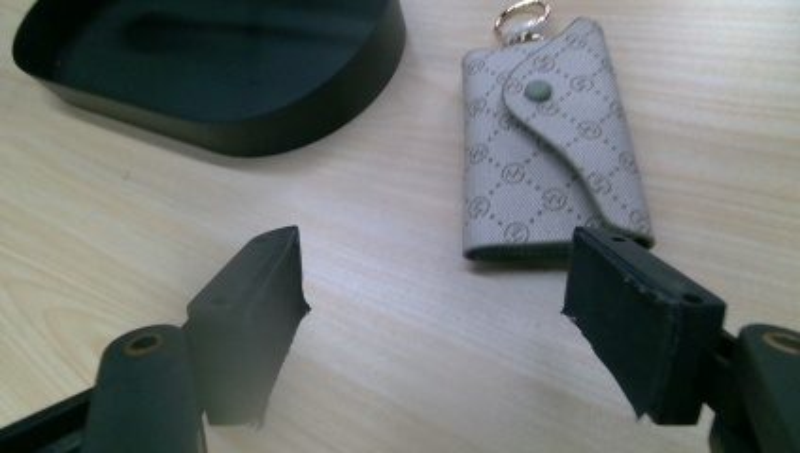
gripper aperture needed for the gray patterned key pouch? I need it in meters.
0.060 m

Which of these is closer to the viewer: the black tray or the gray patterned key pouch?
The gray patterned key pouch

